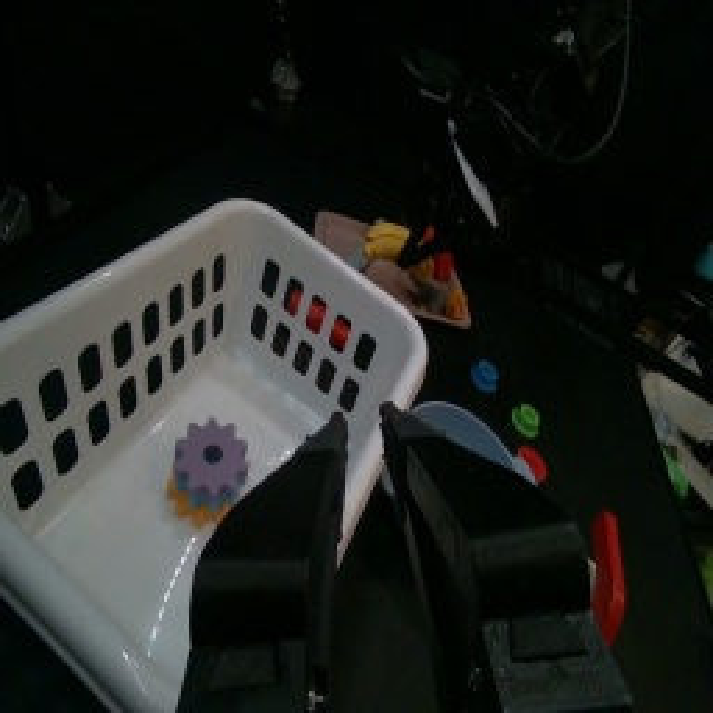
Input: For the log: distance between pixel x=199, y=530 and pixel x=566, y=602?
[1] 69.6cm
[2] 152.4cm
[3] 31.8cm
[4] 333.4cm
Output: [3]
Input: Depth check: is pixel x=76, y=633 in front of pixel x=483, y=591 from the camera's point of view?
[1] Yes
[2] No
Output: [2]
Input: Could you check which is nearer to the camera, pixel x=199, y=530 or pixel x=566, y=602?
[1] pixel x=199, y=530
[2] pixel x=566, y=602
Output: [2]
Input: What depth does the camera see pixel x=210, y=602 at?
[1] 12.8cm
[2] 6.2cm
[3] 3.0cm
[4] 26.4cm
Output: [2]
